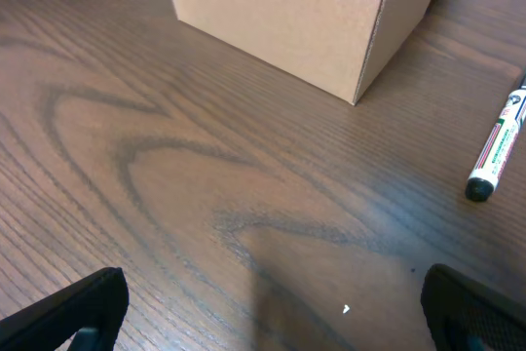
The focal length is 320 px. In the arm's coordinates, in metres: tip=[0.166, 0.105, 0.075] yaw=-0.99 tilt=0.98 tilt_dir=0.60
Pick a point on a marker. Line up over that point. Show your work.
Marker: pixel (482, 184)
Where the gripper would land: (276, 324)
Gap right in the image ≈ 0.126 m
Gap up in the image ≈ 0.076 m
Image right, in the arm's axes = (cos(yaw), sin(yaw)) = (cos(-0.99), sin(-0.99)) = (0.549, -0.836)
Image up, in the arm's axes = (-sin(yaw), cos(yaw)) = (0.836, 0.549)
Move = gap right · image right + gap up · image up = 0.126 · (0.549, -0.836) + 0.076 · (0.836, 0.549) = (0.133, -0.064) m
Target = tip + move = (0.166, 0.105) + (0.133, -0.064) = (0.299, 0.041) m
Distance to move = √(0.133² + (-0.064)²) = 0.148 m
Lined up already (within 0.02 m)? 0.148 ≥ 0.02, so no
